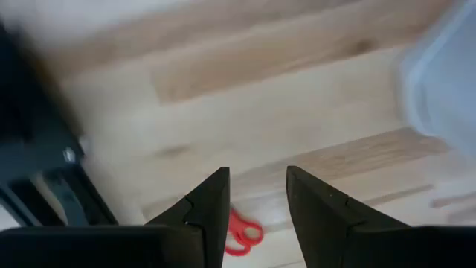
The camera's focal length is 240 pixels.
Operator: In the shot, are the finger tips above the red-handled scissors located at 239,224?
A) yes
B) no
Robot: A) yes
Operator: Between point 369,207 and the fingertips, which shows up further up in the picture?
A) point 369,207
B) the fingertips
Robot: B) the fingertips
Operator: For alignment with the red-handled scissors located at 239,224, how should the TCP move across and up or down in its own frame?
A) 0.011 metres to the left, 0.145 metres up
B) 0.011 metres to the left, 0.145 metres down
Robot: B) 0.011 metres to the left, 0.145 metres down
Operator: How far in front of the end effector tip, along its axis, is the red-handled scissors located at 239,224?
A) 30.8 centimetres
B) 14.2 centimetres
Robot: B) 14.2 centimetres
